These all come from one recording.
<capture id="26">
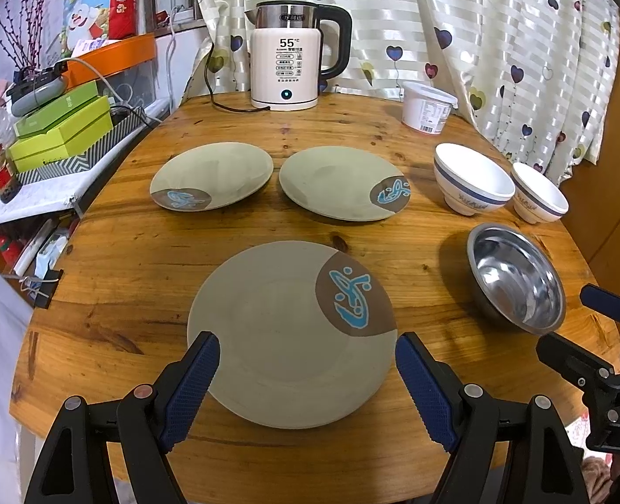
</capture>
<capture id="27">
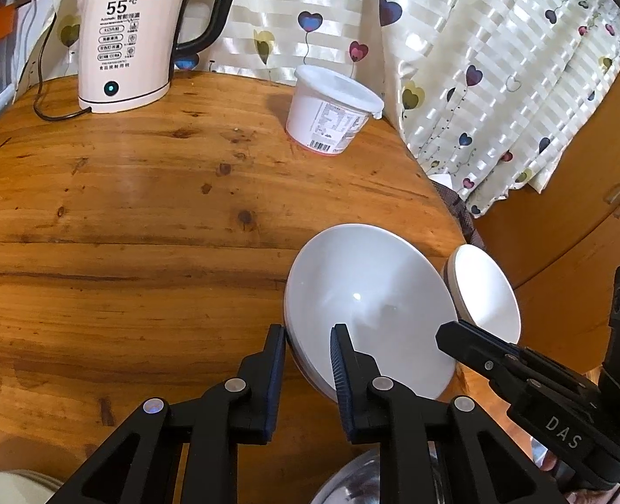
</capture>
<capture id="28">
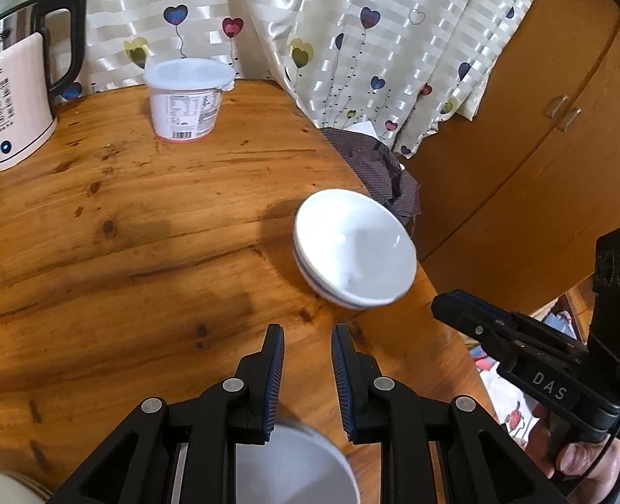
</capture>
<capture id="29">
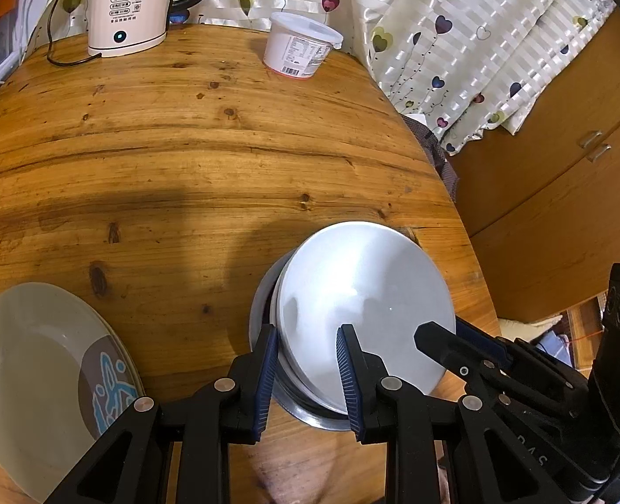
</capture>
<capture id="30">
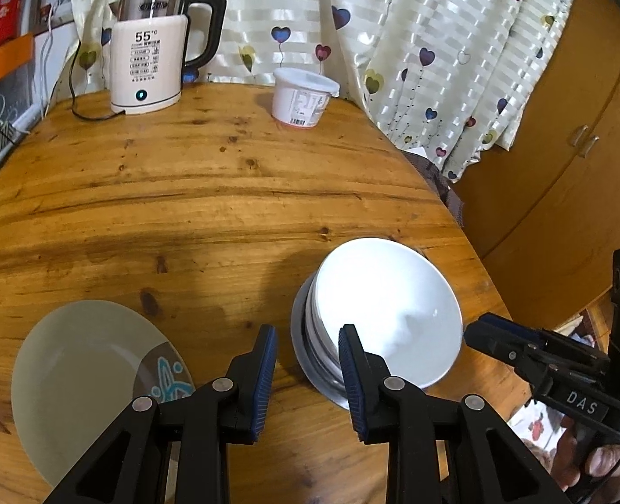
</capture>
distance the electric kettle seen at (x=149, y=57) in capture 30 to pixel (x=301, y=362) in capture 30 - 47.7 cm
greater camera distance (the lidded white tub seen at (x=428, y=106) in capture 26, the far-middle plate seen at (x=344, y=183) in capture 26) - the lidded white tub
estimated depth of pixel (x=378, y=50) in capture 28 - 58.5 cm
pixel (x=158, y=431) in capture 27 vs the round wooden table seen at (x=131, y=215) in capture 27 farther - the round wooden table seen at (x=131, y=215) in capture 27
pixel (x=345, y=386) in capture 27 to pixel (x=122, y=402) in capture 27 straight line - 13.7 cm
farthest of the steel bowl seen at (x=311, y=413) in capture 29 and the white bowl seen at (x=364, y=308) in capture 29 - the white bowl
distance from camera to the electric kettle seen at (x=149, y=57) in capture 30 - 28.9 cm
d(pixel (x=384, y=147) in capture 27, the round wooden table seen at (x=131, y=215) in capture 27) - 39.5 cm
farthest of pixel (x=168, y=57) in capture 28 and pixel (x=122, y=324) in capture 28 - pixel (x=168, y=57) in capture 28
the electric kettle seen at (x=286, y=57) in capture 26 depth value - 40.8 cm
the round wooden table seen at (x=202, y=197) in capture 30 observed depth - 27.6 cm
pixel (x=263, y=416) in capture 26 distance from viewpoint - 13.9 cm
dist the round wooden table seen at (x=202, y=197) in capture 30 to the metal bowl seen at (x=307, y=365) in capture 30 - 21.0 cm
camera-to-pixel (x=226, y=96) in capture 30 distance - 46.5 cm
